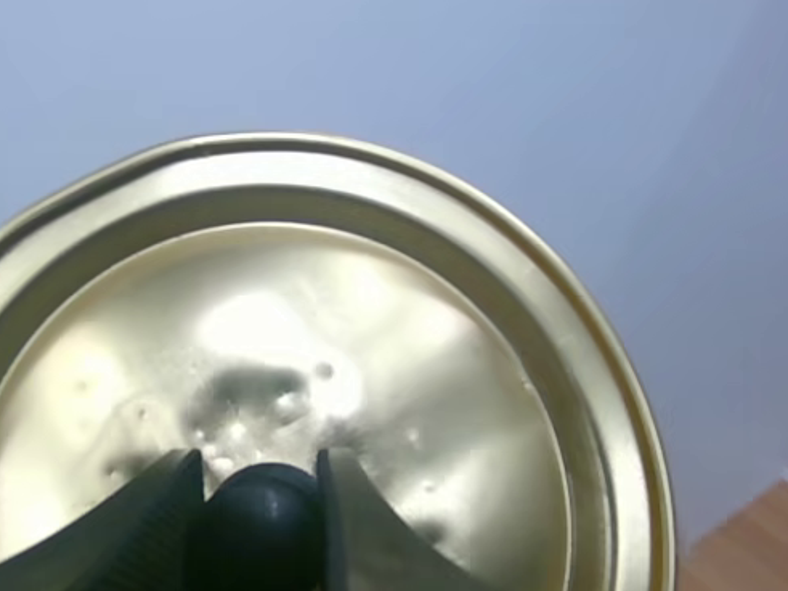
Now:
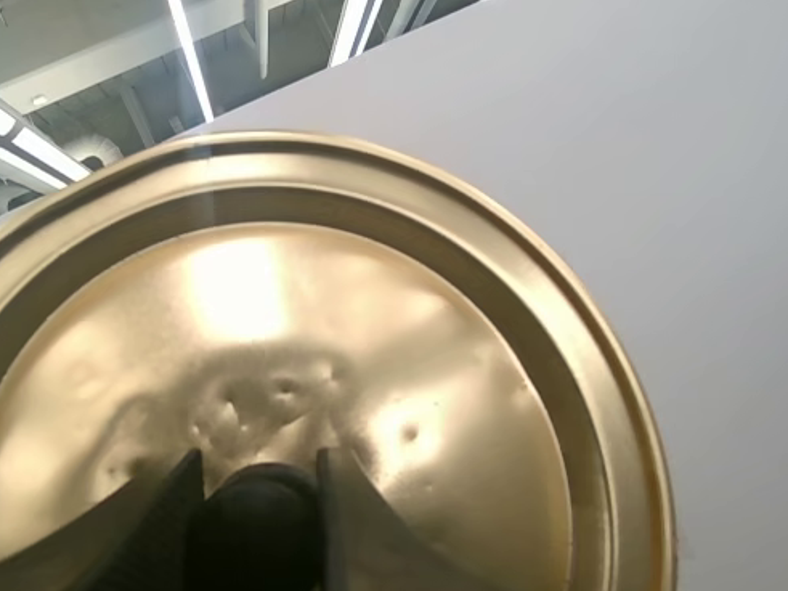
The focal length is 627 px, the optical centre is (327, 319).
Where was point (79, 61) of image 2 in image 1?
out of view
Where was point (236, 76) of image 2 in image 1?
out of view
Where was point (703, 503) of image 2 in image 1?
[510, 200]
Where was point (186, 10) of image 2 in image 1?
out of view
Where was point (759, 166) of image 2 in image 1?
out of view
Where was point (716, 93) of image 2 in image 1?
out of view
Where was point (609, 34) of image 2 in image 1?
out of view
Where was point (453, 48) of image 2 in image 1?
out of view
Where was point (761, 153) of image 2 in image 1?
out of view
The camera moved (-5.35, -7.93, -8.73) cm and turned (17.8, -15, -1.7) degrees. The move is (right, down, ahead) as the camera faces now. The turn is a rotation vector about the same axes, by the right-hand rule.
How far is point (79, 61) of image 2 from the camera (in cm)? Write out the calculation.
Same point in image 1: out of view, so can't triangulate
Depth by eye ≈ 224.0 cm
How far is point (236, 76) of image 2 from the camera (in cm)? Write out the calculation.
Same point in image 1: out of view, so can't triangulate
Depth by eye ≈ 266.3 cm
